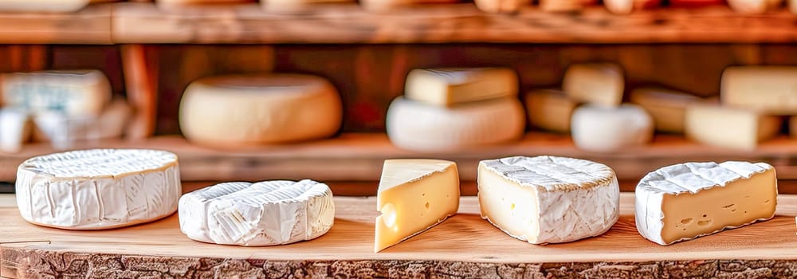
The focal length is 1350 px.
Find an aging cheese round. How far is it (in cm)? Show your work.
Position in the image: (99, 187)
Endpoints: (17, 192), (180, 184)
Size in the image = √((180 − 17)² + (192 − 184)²) = 163 px
True size ≈ 12.4 cm
Depth = focal length × true size ÷ size in the image = 1350 × 12.4 ÷ 163 = 102.7 cm
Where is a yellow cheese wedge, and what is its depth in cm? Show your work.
Position in the image: (414, 198)
Endpoints: (374, 241), (453, 162)
Size in the image = √((453 − 374)² + (241 − 162)²) = 112 px
True size ≈ 8.6 cm
Depth = focal length × true size ÷ size in the image = 1350 × 8.6 ÷ 112 = 103.7 cm
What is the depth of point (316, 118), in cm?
147.0
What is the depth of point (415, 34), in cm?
137.8
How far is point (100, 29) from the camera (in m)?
1.38
